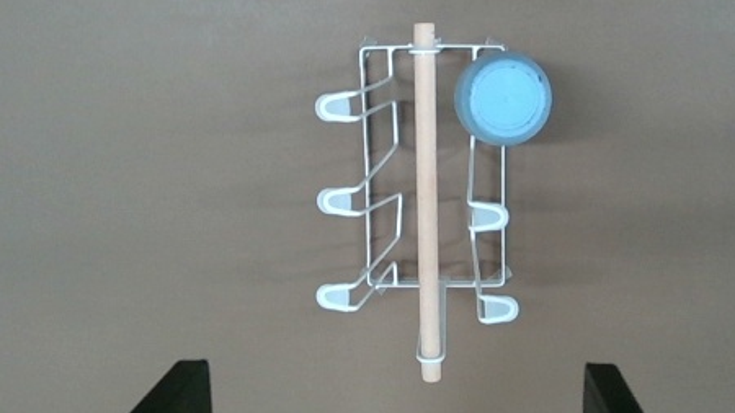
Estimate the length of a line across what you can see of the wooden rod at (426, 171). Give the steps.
Physical size ~ 24.9 cm
Edges: (424, 23), (431, 382)
Apparent size = sqrt((431 - 424)**2 + (382 - 23)**2) = 359 px
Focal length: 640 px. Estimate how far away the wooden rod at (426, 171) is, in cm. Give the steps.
Depth = focal length * physical size / apparent size = 640 * 24.9 / 359 = 44.4 cm
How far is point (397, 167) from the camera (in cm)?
60.1
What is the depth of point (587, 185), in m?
0.60
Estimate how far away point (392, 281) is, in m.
0.61
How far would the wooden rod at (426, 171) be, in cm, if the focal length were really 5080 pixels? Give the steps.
Depth = focal length * physical size / apparent size = 5080 * 24.9 / 359 = 352.3 cm
